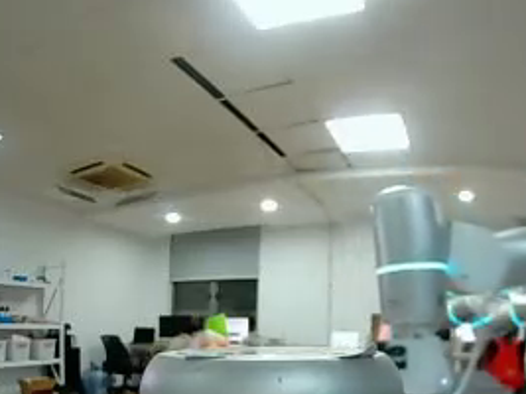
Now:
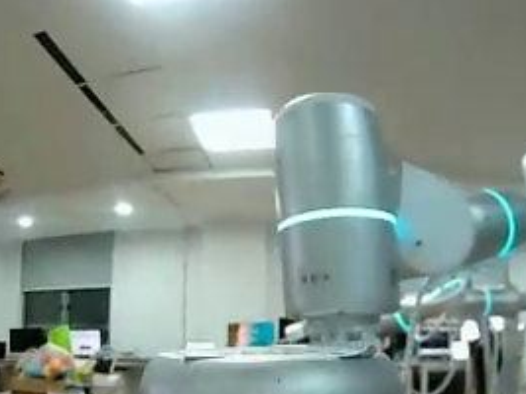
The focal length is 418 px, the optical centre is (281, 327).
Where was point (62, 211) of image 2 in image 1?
[208, 209]
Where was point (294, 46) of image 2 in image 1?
[413, 57]
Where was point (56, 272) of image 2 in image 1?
[204, 264]
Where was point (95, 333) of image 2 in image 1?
[243, 321]
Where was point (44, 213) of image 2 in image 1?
[191, 210]
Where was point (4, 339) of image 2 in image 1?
[154, 326]
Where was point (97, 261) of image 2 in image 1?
[244, 253]
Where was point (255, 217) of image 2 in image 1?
hidden
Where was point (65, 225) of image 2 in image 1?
[213, 221]
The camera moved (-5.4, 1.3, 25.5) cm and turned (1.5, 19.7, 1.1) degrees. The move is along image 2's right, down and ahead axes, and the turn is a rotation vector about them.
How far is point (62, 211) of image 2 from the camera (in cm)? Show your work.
Match in image 1: (208, 209)
Lens distortion: too large to triangulate
Depth by eye ≈ 417.7 cm
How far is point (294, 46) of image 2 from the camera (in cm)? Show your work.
Match in image 1: (413, 57)
Lens distortion: too large to triangulate
Depth by eye ≈ 197.0 cm
